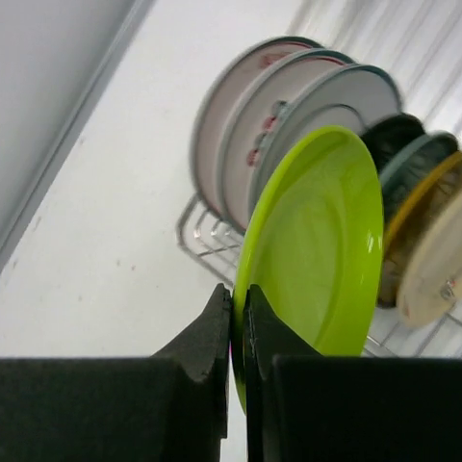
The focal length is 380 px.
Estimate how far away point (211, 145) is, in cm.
30.0
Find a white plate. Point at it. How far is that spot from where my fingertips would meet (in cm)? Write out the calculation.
Where the fingertips would meet: at (235, 293), depth ≈ 14.9 cm
White plate: at (279, 86), depth ≈ 28.0 cm
Forward = object depth - fingertip depth = 28.0 - 14.9 = 13.1 cm
Right of the fingertips ≈ 3.1 cm
Down from the fingertips ≈ -13.3 cm
Total distance = √(forward² + right² + down²) = √(13.1² + 3.1² + (-13.3)²) = 18.9 cm
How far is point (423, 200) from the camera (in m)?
0.259
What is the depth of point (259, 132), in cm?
28.2
